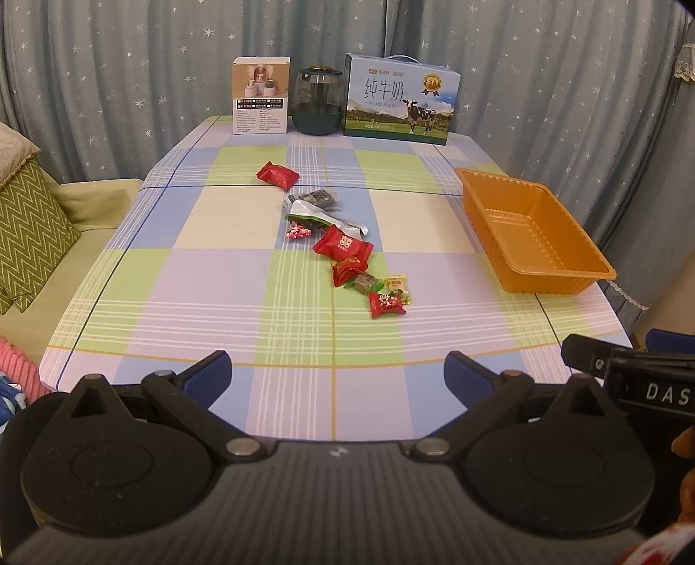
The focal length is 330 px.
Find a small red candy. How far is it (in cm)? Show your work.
Location: (380, 303)
Opposite edges: (370, 306), (401, 301)
Size in pixels = √((401 − 370)² + (306 − 301)²) = 31 px
Physical size ≈ 3.5 cm
Depth = focal length × physical size / size in pixels = 330 × 3.5 / 31 = 37.3 cm
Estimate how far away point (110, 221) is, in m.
0.928
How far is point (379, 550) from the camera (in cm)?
3.5
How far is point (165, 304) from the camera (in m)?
0.341
